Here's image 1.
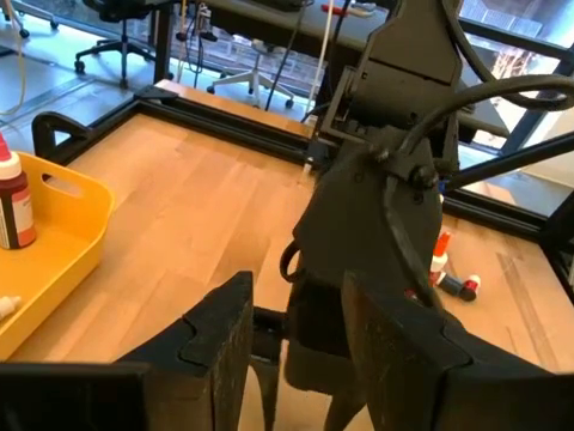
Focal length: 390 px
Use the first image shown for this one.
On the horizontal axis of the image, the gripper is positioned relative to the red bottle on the right.
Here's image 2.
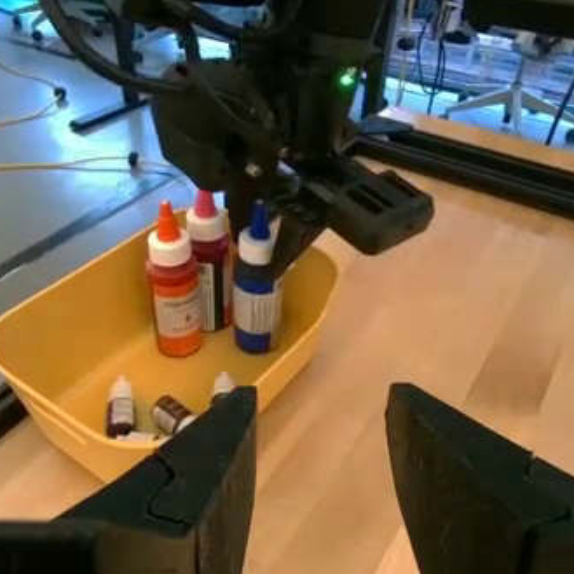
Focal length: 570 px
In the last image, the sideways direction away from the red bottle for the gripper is right.
